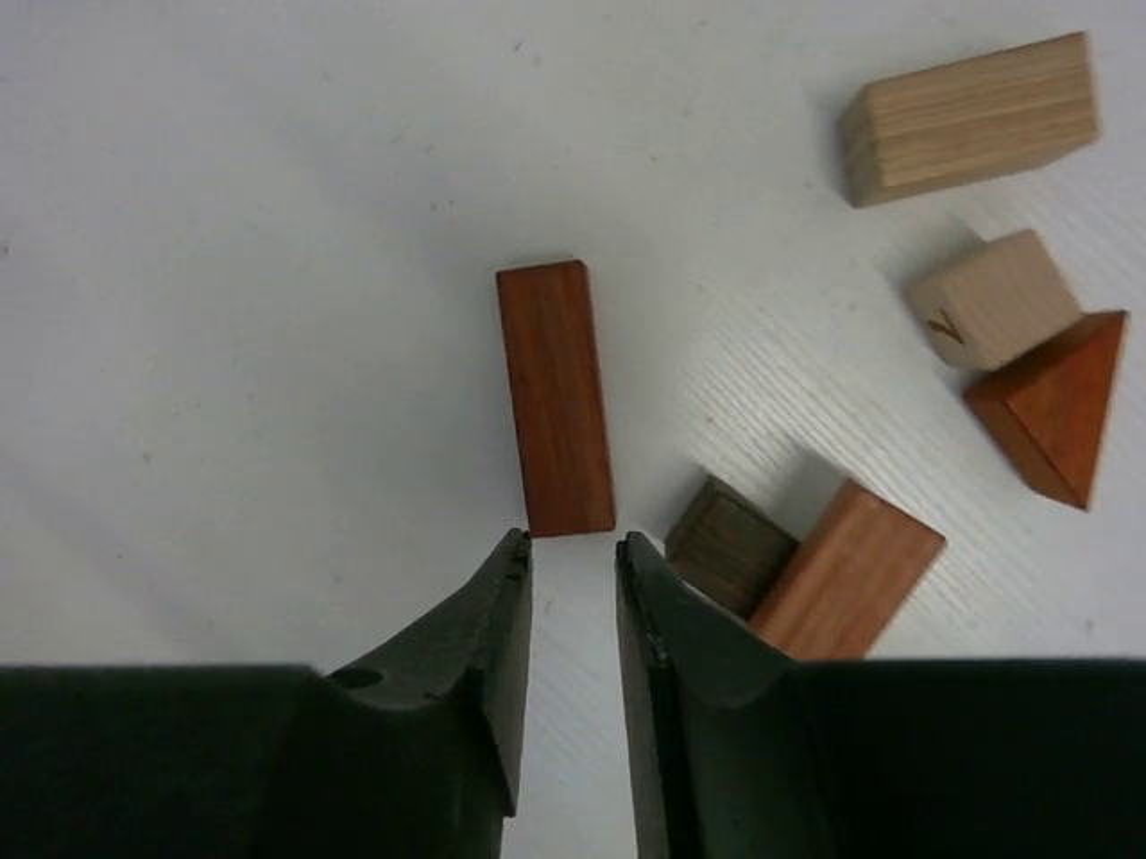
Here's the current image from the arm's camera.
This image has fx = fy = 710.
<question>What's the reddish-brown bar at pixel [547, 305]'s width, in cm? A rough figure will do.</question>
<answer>3 cm</answer>
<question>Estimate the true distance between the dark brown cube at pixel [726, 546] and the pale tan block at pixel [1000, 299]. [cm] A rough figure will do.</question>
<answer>10 cm</answer>
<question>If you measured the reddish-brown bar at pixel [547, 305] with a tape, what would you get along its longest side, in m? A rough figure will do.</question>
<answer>0.09 m</answer>
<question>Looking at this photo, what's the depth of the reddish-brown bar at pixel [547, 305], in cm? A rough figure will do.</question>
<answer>22 cm</answer>
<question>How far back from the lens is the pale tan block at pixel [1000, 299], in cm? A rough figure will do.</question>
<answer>20 cm</answer>
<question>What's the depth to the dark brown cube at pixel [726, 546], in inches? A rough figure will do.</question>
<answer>8 in</answer>
